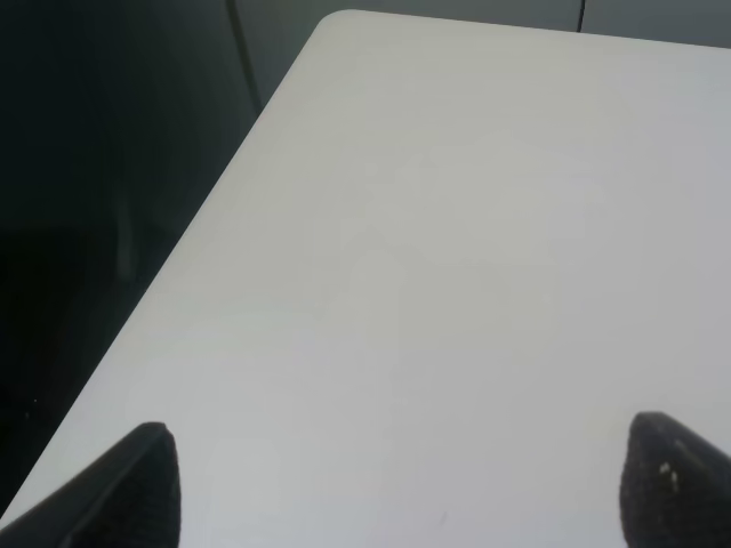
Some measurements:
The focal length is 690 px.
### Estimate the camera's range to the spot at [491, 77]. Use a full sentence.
In this image, the depth of the spot at [491, 77] is roughly 61 cm.

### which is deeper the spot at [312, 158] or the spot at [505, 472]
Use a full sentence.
Between the spot at [312, 158] and the spot at [505, 472], the object deeper in the scene is the spot at [312, 158].

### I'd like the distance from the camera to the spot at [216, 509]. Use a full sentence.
In this image, the depth of the spot at [216, 509] is roughly 38 cm.

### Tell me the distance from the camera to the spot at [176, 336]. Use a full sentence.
The estimated depth of the spot at [176, 336] from the camera is 46 cm.

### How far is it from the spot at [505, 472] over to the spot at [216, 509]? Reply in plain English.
Straight-line distance, the spot at [505, 472] to the spot at [216, 509]: 16 cm.

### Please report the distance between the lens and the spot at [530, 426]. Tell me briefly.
The depth of the spot at [530, 426] is 40 cm.

